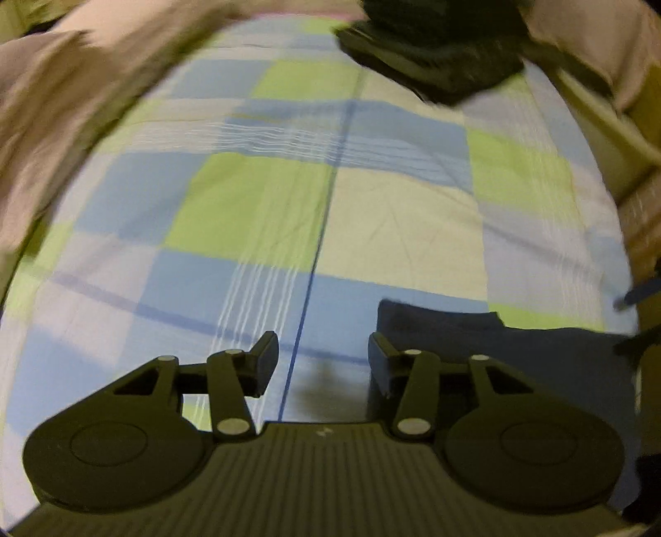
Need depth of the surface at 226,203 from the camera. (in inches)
11.6 in

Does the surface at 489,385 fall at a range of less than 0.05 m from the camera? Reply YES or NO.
NO

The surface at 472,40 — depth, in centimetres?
33.0 cm

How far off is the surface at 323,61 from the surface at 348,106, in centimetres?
16.2 cm

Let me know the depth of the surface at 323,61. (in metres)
0.437 m

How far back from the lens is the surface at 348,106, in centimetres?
37.0 cm

